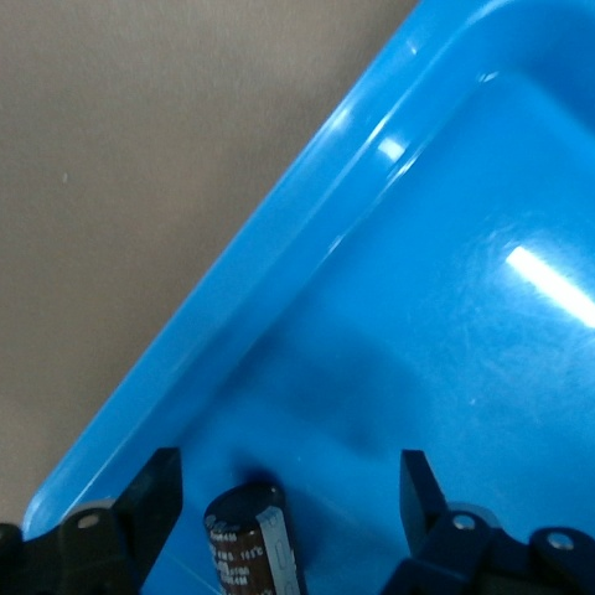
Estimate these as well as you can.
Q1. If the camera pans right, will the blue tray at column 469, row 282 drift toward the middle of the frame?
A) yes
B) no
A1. A

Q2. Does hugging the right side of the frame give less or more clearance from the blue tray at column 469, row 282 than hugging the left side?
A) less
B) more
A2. A

